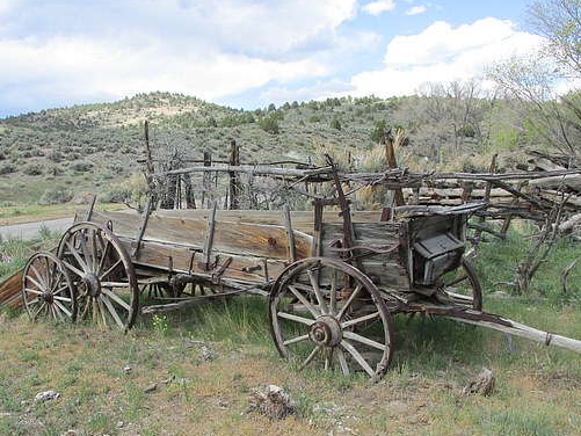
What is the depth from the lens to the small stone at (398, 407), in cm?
430.9
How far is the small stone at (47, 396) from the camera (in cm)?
499.4
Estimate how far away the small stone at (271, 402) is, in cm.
423.4
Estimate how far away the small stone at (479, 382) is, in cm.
442.2
